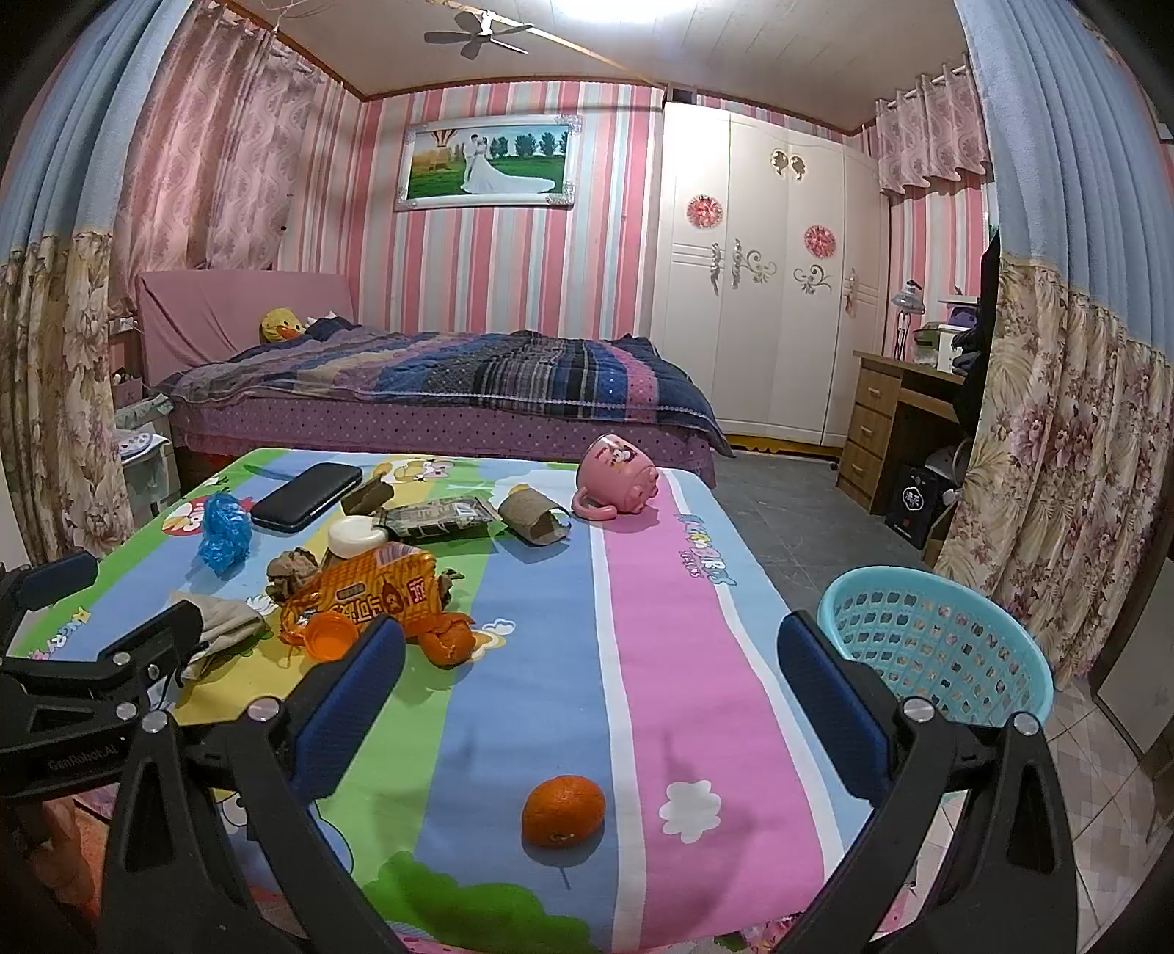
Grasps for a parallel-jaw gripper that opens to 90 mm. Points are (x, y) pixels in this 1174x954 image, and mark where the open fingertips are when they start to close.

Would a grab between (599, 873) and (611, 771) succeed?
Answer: No

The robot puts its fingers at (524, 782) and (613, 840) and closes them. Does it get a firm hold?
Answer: Yes

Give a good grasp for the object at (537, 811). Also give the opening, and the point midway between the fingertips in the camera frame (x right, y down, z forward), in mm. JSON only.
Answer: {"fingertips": [[525, 780], [606, 848]], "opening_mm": 56, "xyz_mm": [-12, 161, 176]}

